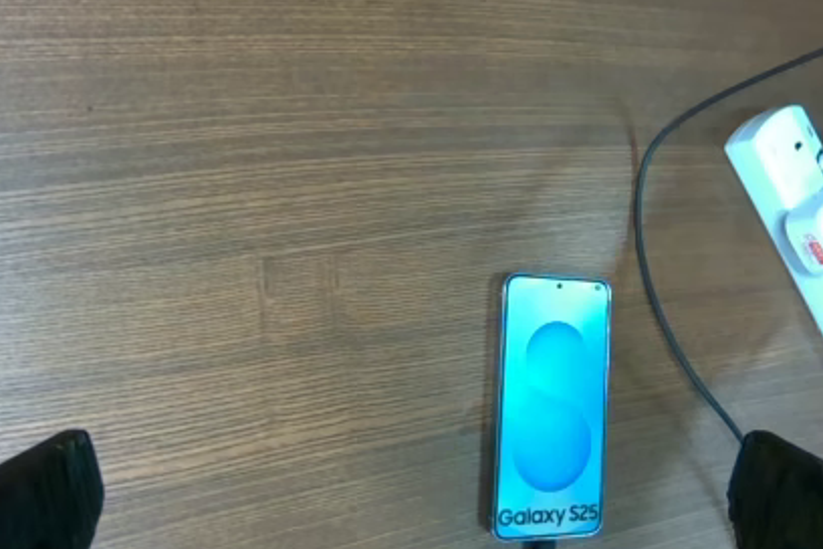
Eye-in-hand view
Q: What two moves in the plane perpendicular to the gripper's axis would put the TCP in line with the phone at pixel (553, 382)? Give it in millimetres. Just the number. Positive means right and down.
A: [74, 164]
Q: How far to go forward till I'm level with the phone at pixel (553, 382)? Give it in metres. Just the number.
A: 0.223
